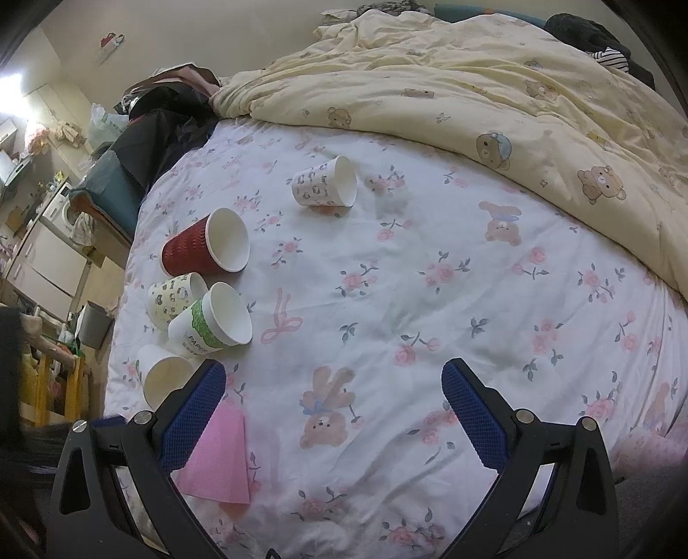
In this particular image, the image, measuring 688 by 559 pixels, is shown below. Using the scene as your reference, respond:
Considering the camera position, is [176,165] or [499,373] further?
[176,165]

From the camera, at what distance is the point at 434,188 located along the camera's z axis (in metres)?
0.302

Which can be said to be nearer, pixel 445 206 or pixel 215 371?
pixel 215 371

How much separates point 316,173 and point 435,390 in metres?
0.284

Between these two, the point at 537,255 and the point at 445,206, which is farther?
the point at 445,206

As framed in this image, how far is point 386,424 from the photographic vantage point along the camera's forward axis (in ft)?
0.639

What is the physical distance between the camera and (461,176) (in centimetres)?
29.8

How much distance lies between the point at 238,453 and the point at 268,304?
0.172 metres

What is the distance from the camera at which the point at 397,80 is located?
15.03 inches

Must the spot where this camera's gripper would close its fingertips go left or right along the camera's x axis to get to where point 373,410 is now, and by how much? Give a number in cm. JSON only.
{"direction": "right", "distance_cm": 3.2}

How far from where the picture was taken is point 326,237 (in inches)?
13.10

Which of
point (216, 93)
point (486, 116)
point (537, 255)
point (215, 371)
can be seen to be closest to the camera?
point (215, 371)

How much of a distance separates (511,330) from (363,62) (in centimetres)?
74.6

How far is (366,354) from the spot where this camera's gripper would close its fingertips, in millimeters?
117

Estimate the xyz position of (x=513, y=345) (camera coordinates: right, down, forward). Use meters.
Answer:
(0.159, 0.053, 0.190)

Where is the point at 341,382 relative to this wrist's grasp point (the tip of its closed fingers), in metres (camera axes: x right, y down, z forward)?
(0.006, 0.051, 0.101)

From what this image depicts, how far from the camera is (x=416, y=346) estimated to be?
0.747 feet

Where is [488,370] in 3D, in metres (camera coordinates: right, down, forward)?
(0.133, 0.073, 0.191)

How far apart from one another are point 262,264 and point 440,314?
8.93 inches

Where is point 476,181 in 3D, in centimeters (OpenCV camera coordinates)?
(18.4, -13.5, 28.6)

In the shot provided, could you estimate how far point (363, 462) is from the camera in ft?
0.589

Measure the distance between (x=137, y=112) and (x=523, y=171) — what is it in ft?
4.422

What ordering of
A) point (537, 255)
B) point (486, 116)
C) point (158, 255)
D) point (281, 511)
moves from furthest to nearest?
point (158, 255) → point (486, 116) → point (537, 255) → point (281, 511)

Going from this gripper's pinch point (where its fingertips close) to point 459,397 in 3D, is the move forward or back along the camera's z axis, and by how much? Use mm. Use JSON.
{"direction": "back", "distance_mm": 38}

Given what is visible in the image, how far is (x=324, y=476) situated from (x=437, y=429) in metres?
0.099

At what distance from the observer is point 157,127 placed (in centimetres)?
66.8

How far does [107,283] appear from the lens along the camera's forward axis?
144.8cm
